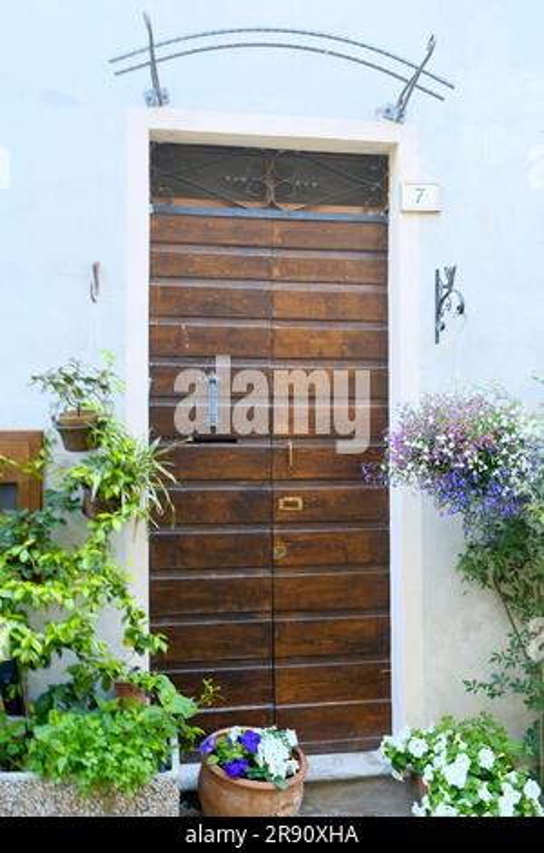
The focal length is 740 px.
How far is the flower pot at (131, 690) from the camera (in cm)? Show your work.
Opposite edges: (114, 692), (148, 697)
Real size ≈ 14.0 cm
Size in pixels = √((148 − 114)² + (697 − 692)²) = 34 px
Distance from the camera = focal length × real size / size in pixels = 740 × 14.0 / 34 = 304.7 cm
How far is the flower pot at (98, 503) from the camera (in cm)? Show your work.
Opposite edges: (82, 503), (120, 503)
Real size ≈ 15.4 cm
Size in pixels = 120 − 82 = 38 px
Distance from the camera = focal length × real size / size in pixels = 740 × 15.4 / 38 = 299.9 cm
